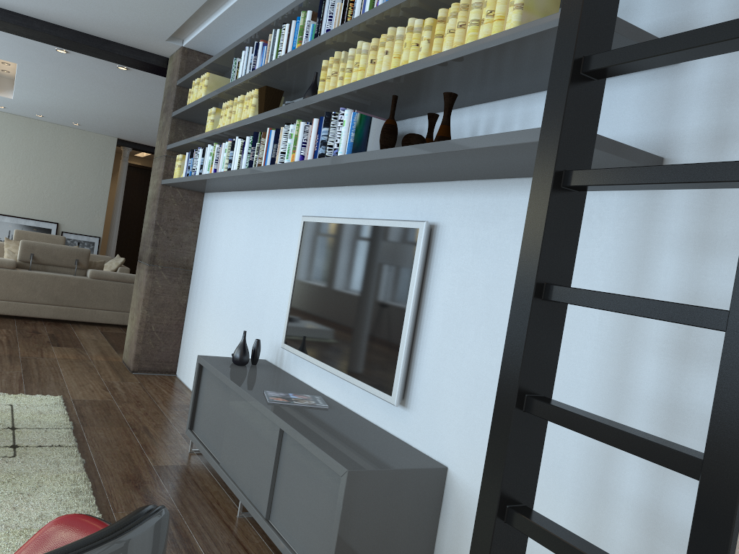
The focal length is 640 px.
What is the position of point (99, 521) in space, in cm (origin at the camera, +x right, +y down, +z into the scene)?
(-64, 58, 153)

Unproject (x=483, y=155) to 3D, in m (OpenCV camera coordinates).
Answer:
(0.36, -0.39, 2.05)

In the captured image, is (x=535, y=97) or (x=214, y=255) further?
(x=214, y=255)

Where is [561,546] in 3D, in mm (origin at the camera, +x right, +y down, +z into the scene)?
(411, 579, 1374)

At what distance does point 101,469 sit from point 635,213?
3010mm

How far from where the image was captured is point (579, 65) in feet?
4.90

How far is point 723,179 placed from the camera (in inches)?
46.1

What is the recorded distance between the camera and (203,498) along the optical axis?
3.31m

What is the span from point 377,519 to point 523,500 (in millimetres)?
946

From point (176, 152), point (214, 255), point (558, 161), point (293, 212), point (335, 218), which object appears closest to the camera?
point (558, 161)

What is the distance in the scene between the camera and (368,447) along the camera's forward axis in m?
2.60

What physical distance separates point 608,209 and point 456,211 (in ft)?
2.51

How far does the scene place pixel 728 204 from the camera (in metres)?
1.68

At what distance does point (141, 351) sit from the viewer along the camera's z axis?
5.85 m

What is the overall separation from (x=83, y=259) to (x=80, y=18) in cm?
348

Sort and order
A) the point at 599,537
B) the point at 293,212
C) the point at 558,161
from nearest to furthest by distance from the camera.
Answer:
the point at 558,161 < the point at 599,537 < the point at 293,212

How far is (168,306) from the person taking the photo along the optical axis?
5.93 meters

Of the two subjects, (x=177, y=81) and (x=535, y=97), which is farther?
(x=177, y=81)

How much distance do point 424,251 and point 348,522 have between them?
114 cm

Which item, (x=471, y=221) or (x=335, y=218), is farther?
(x=335, y=218)

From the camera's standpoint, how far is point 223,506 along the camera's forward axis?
10.7ft

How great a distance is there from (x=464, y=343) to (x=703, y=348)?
0.97 m

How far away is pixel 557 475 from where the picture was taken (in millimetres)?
2040
